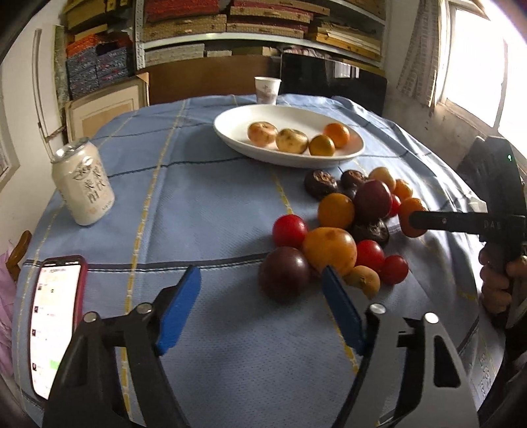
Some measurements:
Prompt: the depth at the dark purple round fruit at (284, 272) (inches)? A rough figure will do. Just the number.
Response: 5

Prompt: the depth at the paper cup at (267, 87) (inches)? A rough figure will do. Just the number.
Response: 18

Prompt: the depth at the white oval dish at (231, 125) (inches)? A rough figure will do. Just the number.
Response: 13

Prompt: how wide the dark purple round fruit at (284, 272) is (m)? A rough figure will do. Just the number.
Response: 0.04

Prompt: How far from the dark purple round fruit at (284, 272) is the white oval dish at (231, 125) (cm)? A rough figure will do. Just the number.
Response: 30

